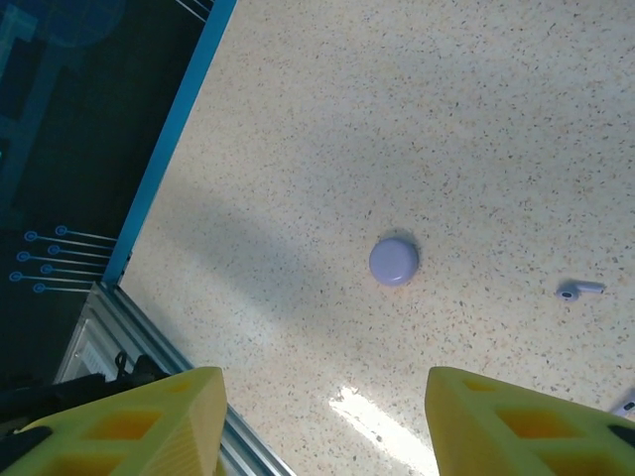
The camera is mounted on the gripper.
Q: Is the spot at pixel (33, 365) set back farther from the camera than the spot at pixel (261, 374)?
A: Yes
Q: Is the spot at pixel (565, 60) set back farther from the camera than the spot at pixel (20, 264)?
A: No
Q: Is the spot at pixel (478, 314) set back farther from the camera than the spot at pixel (28, 163)?
A: No
Q: In the actual world, the spot at pixel (261, 374) is how far from the spot at pixel (33, 365)? No need to be exact.
A: 52 centimetres
Q: What is the depth value of the spot at pixel (537, 138)? No need to be exact.
A: 35 centimetres
